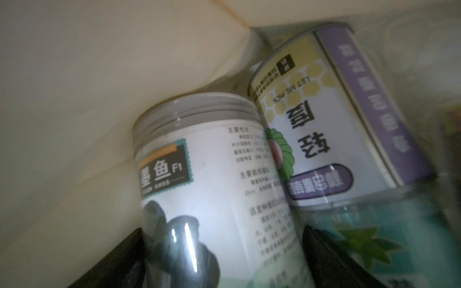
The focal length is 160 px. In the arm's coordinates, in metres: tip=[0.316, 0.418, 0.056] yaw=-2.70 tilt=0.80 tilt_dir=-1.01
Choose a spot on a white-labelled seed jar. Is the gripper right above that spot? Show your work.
White-labelled seed jar: at (212, 187)
Where the gripper would land: (226, 235)
Offset right in the picture: about -0.002 m
Offset up in the picture: about 0.023 m
Picture right, in the arm's axes = (cos(yaw), sin(yaw)) = (cos(-2.70), sin(-2.70)) = (-0.904, -0.427)
Picture up, in the arm's axes = (-sin(yaw), cos(yaw)) = (0.427, -0.904)
Move = offset right * picture right + offset up * picture up = -0.002 * (-0.904, -0.427) + 0.023 * (0.427, -0.904) = (0.012, -0.020) m
Goal = tip + move = (0.316, 0.418) + (0.012, -0.020) = (0.328, 0.398) m
Length of the move = sqrt(0.012^2 + (-0.020)^2) = 0.023 m
Lined up (within 0.02 m)? 0.023 >= 0.02, so no
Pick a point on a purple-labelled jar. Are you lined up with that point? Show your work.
Purple-labelled jar: at (324, 124)
Where the gripper would land: (226, 235)
Offset right in the picture: about 0.052 m
Offset up in the picture: about 0.052 m
Picture right, in the arm's axes = (cos(yaw), sin(yaw)) = (cos(-2.70), sin(-2.70)) = (-0.904, -0.427)
Picture up, in the arm's axes = (-sin(yaw), cos(yaw)) = (0.427, -0.904)
Move = offset right * picture right + offset up * picture up = 0.052 * (-0.904, -0.427) + 0.052 * (0.427, -0.904) = (-0.025, -0.069) m
Goal = tip + move = (0.316, 0.418) + (-0.025, -0.069) = (0.291, 0.349) m
Length of the move = sqrt((-0.025)^2 + (-0.069)^2) = 0.073 m
Lined up (within 0.02 m)? 0.073 >= 0.02, so no
